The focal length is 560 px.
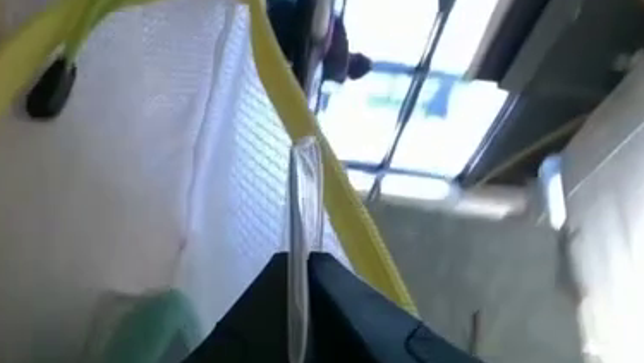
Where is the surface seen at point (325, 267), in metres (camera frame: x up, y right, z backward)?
(-0.015, 0.000, -0.098)

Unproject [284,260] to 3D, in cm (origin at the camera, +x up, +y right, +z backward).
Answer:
(-1.4, -0.7, -10.0)

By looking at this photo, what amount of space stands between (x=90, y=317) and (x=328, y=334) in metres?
0.16

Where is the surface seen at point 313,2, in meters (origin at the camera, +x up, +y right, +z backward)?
(0.714, -0.040, -2.250)

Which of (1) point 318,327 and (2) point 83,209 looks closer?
(1) point 318,327

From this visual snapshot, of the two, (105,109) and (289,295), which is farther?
(105,109)

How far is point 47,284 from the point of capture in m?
0.17

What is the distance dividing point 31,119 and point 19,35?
0.95 inches

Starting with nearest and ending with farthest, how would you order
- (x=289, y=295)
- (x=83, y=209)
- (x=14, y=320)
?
(x=289, y=295) < (x=14, y=320) < (x=83, y=209)

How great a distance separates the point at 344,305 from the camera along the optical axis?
81mm

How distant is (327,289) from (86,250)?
0.14 m

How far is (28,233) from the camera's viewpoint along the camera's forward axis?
0.493 ft

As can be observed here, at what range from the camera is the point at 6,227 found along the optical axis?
13.8 cm

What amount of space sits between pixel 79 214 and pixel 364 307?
139 millimetres

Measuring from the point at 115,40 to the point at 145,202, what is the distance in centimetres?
9.1

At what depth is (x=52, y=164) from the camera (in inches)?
6.33

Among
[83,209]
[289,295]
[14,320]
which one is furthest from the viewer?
[83,209]

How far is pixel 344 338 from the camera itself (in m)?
0.08

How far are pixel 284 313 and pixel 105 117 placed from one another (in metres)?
0.15

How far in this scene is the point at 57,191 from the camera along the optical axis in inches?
6.53

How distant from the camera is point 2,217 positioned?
13.5 centimetres

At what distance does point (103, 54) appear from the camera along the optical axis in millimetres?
188

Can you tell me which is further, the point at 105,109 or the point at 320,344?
the point at 105,109
